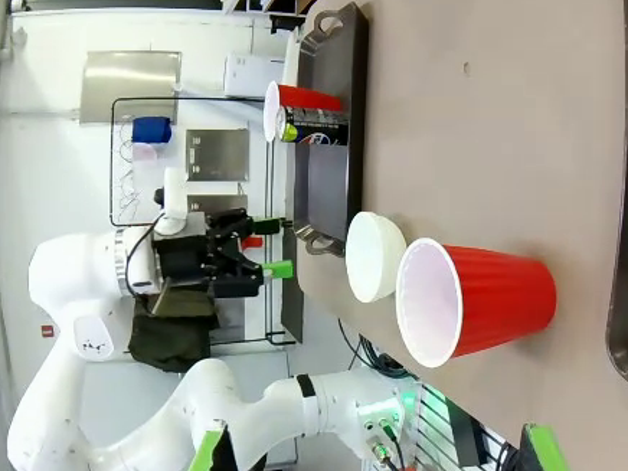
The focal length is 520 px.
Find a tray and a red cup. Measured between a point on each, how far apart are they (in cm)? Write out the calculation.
Tray: pixel (336, 49), depth ≈ 81.5 cm
Red cup: pixel (467, 301), depth ≈ 35.1 cm
Difference across the image ≈ 42.9 cm
Depth difference = 81.5 - 35.1 = 46.4 cm
Total distance = sqrt(difference across the image^2 + depth difference^2) = sqrt(42.9^2 + 46.4^2) = 63.2 cm
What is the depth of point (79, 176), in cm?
323.2
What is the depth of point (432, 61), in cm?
55.5
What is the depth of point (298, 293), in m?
4.14
